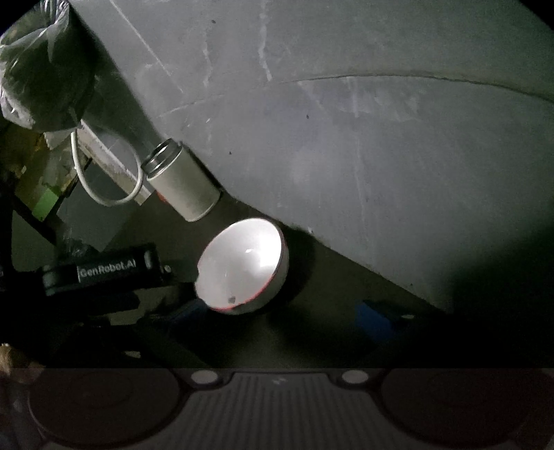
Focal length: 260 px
Depth reading at the spot at pixel (206, 107)? Round it.

0.16 m.

Depth of the spot at pixel (110, 62) from the viewer? Round it.

0.22 m.

Camera-to-spot at pixel (349, 130) range? Round it.

0.09 m.

Quick one: depth of the spot at pixel (197, 402)? Round it.

0.04 m.

Say whether the spot at pixel (454, 203) sits closer to the lens than the spot at pixel (244, 359) does. Write 1 for yes and 0 for no.

1

